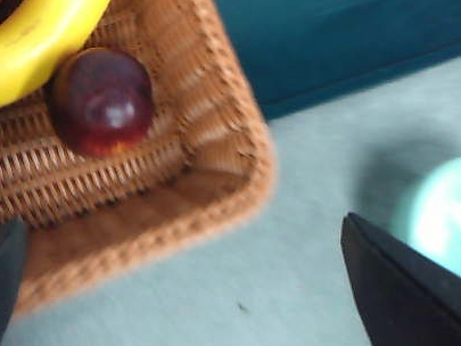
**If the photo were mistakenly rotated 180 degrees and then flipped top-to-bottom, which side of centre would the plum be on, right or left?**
right

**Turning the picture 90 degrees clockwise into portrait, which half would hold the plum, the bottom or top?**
top

